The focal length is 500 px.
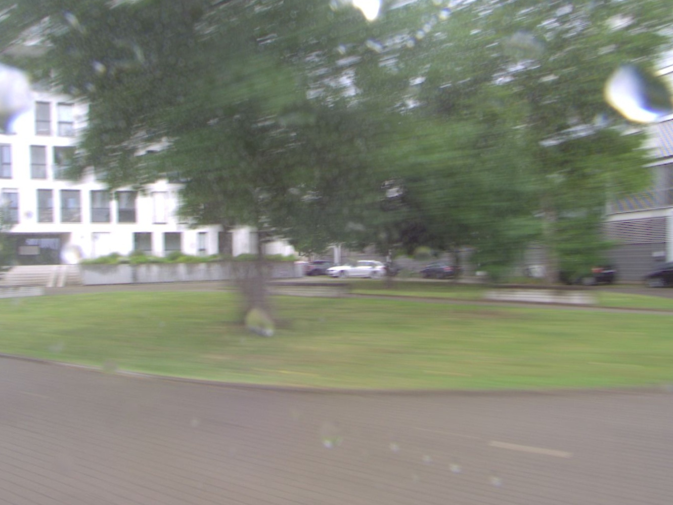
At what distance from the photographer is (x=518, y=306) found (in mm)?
14223

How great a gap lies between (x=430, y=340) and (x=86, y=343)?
19.1 ft

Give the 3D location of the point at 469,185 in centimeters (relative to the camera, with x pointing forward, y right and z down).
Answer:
(1102, 287, -138)

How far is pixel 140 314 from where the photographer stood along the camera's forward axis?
12340mm

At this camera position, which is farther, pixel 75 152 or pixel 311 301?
pixel 311 301

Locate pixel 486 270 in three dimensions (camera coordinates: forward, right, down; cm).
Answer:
(1117, 329, 38)

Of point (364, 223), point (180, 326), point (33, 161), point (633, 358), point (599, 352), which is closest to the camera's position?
point (633, 358)

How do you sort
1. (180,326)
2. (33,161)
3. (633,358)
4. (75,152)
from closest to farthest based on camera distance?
(633,358), (75,152), (180,326), (33,161)

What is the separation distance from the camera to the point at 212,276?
34.6 meters

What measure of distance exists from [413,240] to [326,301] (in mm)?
11212

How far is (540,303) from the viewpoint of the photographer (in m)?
14.9

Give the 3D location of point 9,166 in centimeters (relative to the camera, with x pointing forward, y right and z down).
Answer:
(3310, -2255, -567)

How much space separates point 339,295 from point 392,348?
8.52 m

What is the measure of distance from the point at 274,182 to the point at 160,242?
1164 inches

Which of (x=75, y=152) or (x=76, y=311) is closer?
(x=75, y=152)

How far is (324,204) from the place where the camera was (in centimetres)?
967

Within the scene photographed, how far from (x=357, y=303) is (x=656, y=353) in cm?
806

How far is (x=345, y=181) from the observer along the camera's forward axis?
8706mm

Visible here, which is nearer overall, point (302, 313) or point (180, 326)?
point (180, 326)

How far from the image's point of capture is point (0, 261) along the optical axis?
59.7 feet

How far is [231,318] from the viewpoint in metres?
11.1

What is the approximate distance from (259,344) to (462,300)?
9.79 m

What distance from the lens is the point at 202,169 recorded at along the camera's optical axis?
712 cm
